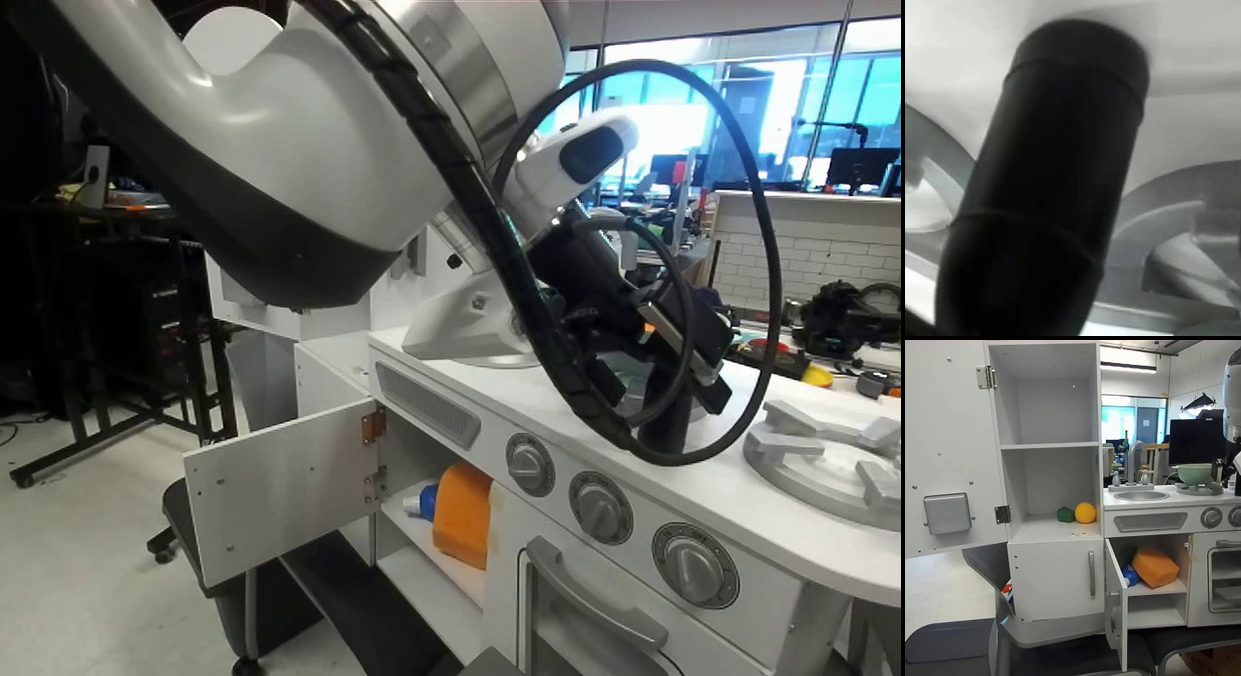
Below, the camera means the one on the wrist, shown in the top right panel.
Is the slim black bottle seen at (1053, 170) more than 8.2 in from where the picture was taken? no
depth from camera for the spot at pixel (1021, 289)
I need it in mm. Approximately 138 mm.
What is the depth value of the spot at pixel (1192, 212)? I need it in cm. I'd say 20.6 cm.
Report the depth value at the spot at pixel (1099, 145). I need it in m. 0.157 m or so.
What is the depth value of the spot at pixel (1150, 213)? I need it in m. 0.216 m or so.
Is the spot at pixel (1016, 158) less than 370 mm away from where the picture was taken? yes
